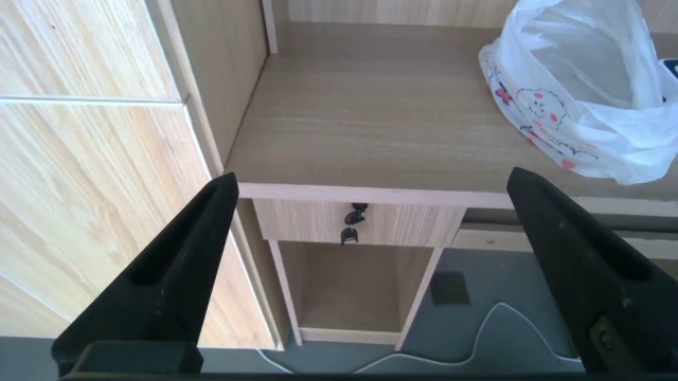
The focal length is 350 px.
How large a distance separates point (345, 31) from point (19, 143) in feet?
1.72

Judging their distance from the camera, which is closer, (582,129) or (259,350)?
(582,129)

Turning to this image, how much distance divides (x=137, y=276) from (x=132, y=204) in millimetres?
427

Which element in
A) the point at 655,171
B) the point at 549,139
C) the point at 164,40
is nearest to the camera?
the point at 164,40

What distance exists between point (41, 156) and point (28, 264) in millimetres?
306

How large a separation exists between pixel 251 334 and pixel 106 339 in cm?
79.2

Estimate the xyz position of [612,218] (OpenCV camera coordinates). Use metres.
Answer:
(0.352, 0.019, 0.444)

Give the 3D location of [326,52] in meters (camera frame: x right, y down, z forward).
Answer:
(-0.019, -0.261, 0.602)

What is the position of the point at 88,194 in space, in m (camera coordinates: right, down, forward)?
(-0.314, -0.011, 0.438)

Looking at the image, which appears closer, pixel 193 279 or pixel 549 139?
pixel 193 279

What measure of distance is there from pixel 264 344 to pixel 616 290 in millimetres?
858

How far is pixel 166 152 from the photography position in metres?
0.38

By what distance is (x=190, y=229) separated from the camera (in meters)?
0.10

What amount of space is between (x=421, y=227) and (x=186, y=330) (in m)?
0.42

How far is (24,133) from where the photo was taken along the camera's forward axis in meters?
0.37

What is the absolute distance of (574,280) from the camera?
0.302 feet

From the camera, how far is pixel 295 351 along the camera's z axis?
93.8cm

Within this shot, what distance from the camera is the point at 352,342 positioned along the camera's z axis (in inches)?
37.66

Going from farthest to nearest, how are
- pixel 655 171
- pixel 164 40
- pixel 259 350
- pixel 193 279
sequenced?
pixel 259 350 > pixel 655 171 > pixel 164 40 > pixel 193 279

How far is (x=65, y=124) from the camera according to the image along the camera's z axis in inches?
14.00

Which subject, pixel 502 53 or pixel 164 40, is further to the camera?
pixel 502 53

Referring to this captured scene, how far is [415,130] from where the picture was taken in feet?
1.55

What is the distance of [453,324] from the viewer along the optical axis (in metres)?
1.00
